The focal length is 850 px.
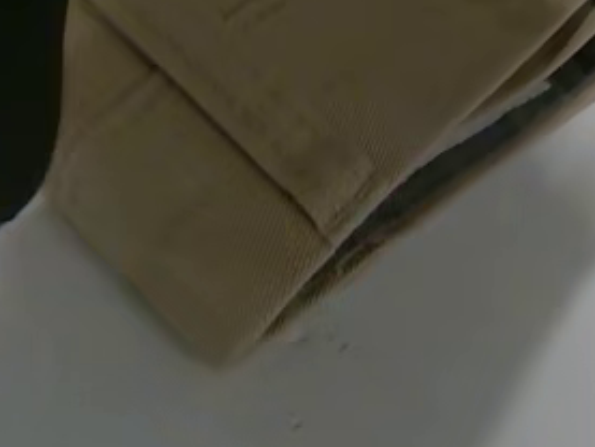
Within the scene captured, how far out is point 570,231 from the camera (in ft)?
0.63

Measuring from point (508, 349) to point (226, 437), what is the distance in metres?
0.06

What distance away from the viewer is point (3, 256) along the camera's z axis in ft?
0.46

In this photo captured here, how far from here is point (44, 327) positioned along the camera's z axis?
13.5 cm

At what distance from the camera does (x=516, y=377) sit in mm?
161

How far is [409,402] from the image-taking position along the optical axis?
149mm

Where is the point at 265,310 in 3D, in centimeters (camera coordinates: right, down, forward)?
(-0.5, 1.4, 13.7)

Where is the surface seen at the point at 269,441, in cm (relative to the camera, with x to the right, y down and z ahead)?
(-0.4, 3.4, 13.6)

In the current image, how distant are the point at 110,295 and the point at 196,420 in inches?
0.97

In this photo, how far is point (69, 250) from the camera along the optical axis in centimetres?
14.5

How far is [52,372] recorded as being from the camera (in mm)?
132

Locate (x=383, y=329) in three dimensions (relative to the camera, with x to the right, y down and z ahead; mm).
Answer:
(16, 19, 157)

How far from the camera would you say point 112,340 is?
0.14 metres

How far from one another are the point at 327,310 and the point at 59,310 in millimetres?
45

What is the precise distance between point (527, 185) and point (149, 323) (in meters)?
0.10

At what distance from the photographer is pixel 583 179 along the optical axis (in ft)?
0.68

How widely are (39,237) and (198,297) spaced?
2.9 cm
